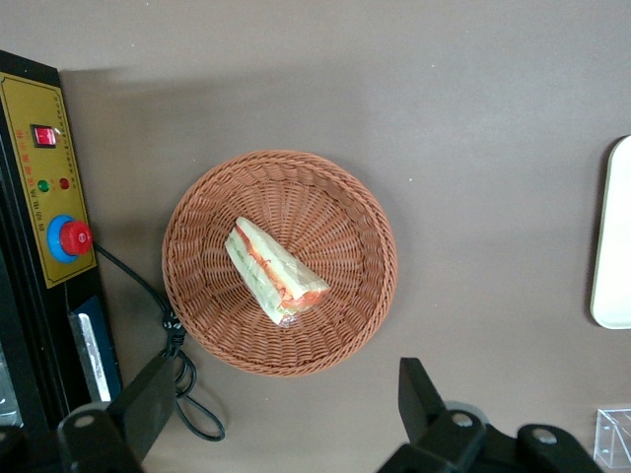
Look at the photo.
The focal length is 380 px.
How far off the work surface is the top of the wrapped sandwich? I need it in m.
0.13

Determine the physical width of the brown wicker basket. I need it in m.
0.29

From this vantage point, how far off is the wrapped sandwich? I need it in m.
0.41

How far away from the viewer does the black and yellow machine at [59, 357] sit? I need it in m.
0.42

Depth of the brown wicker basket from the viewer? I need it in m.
0.50

